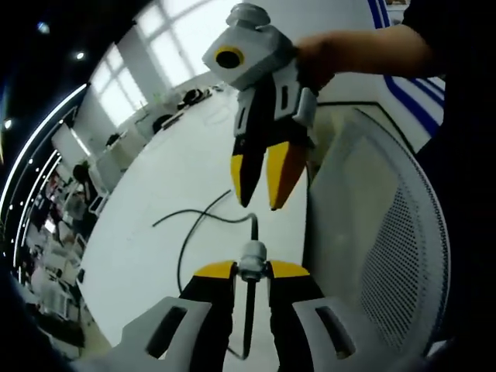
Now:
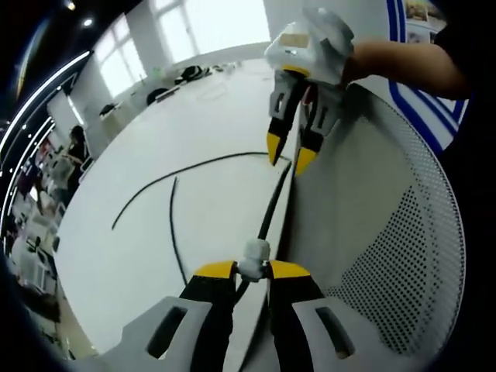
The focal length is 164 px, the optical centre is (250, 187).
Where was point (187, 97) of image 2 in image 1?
[193, 121]
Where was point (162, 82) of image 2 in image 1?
[165, 108]
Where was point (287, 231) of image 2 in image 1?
[308, 244]
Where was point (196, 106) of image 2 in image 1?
[204, 132]
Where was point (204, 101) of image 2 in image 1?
[210, 125]
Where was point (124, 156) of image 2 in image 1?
[141, 187]
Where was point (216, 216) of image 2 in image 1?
[243, 239]
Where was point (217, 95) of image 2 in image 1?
[222, 118]
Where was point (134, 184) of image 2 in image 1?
[157, 215]
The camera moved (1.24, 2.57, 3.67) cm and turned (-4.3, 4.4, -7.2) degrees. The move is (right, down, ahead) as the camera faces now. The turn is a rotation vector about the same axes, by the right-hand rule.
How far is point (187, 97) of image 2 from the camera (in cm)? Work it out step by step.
Same point in image 1: (193, 121)
Lens distortion: too large to triangulate
Depth ≈ 86.6 cm
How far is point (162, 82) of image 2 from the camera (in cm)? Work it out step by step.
Same point in image 1: (165, 108)
Lens distortion: too large to triangulate
Depth ≈ 124.5 cm
